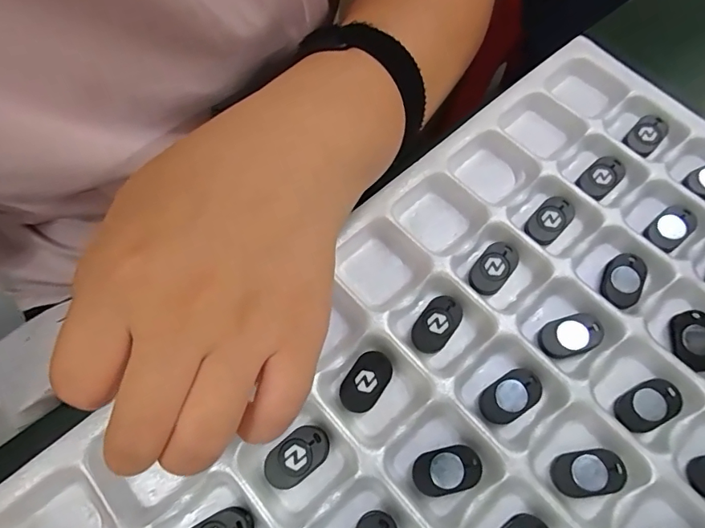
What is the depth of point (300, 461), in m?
0.195
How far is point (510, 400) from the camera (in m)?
0.205
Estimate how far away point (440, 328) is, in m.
0.222
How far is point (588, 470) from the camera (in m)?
0.193
